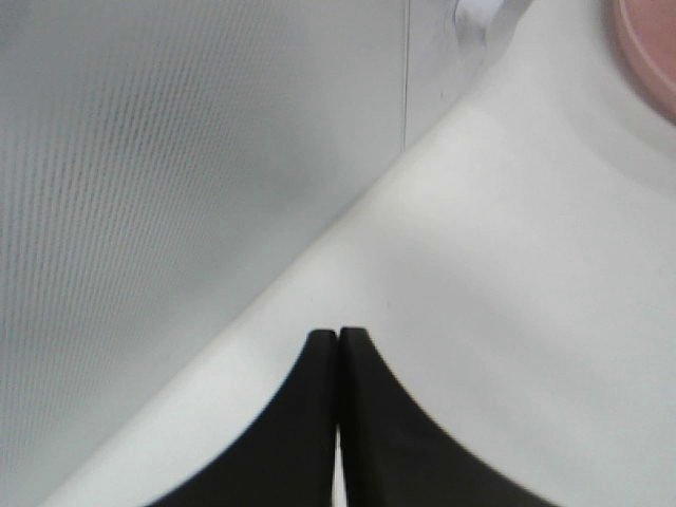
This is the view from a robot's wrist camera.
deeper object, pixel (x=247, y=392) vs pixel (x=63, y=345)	pixel (x=247, y=392)
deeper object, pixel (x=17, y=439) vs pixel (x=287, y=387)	pixel (x=17, y=439)
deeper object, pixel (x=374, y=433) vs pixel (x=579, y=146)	pixel (x=579, y=146)
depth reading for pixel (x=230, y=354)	0.307 meters
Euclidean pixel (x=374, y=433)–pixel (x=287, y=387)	0.020 meters
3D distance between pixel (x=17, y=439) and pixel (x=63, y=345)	0.054 meters
